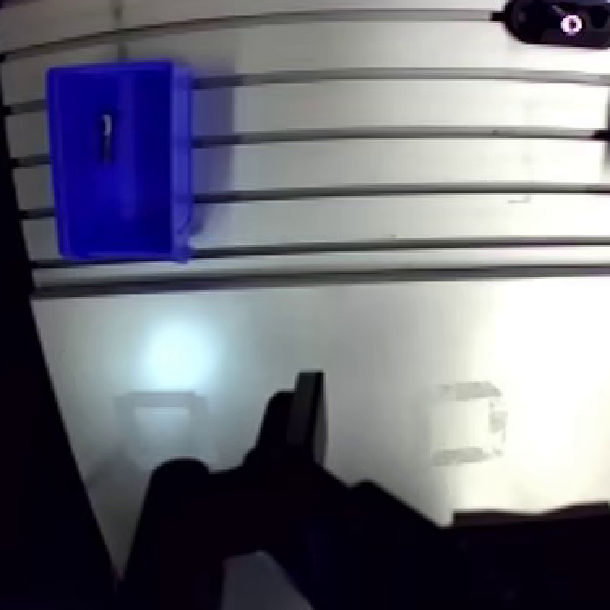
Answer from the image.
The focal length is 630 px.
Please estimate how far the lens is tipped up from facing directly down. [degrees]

22

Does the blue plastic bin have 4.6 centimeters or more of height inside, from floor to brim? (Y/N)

Y

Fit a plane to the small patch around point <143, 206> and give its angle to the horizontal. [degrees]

4

